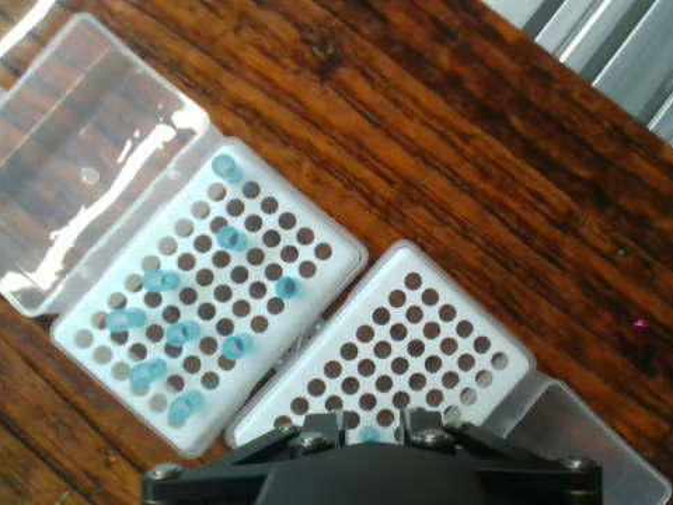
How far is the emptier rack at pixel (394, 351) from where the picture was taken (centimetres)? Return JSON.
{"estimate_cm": 27.6}
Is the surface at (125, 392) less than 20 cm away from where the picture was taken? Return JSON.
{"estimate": false}
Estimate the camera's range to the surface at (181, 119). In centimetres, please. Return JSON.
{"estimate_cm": 33.4}
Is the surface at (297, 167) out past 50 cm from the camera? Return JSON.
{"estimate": false}
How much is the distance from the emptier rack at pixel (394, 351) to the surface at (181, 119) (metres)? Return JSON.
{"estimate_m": 0.164}
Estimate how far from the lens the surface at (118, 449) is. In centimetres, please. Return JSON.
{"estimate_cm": 33.2}
